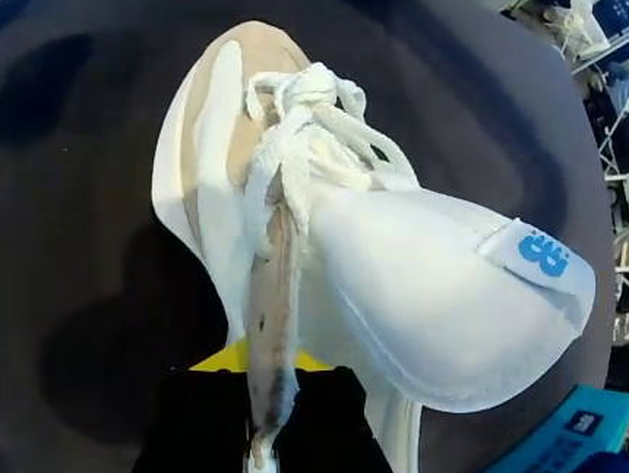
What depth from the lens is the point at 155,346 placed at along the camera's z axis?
0.174m

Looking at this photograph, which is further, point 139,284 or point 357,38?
point 357,38

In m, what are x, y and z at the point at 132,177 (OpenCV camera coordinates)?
(-0.122, -0.039, 0.180)

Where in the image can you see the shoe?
[202,198]

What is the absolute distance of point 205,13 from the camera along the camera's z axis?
20.7cm

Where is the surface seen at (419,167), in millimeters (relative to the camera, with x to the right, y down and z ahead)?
(91, -57, 251)

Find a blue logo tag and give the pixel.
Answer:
(540,254)

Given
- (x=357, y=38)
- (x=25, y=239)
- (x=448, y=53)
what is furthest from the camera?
(x=448, y=53)

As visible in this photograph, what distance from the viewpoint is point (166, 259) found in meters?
0.182

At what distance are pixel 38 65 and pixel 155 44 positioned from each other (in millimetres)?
115

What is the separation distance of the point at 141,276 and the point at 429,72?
319 millimetres

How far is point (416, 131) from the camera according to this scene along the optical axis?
0.837 feet

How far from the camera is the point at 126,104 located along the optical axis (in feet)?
0.596

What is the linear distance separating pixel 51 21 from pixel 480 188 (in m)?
0.455

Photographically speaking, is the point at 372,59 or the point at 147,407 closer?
the point at 147,407

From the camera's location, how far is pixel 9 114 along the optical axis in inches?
5.72

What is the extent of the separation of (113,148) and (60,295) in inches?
4.38

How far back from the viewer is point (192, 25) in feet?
0.664

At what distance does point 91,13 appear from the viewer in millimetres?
173
